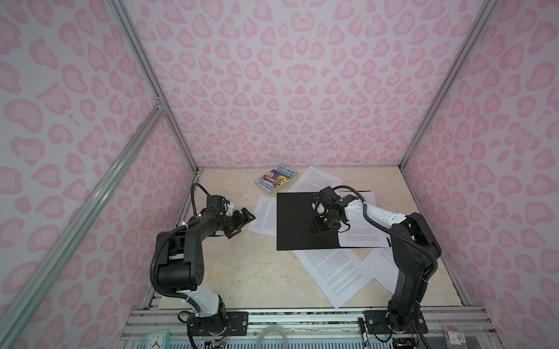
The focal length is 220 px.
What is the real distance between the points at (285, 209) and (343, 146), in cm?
46.7
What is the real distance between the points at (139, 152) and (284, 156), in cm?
68.0
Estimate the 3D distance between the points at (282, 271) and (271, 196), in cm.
37.1
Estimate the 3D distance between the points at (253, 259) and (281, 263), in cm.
11.6
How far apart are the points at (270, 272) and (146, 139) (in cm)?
69.4
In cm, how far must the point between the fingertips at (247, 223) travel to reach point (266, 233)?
9.5
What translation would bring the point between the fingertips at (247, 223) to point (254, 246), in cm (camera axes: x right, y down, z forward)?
3.4, 9.3, -2.1
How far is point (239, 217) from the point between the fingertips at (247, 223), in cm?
11.1
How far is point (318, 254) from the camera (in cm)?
90.8
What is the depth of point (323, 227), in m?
0.844
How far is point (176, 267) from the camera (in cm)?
47.5
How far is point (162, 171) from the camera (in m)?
0.985
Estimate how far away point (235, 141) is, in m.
1.141
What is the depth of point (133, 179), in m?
0.807
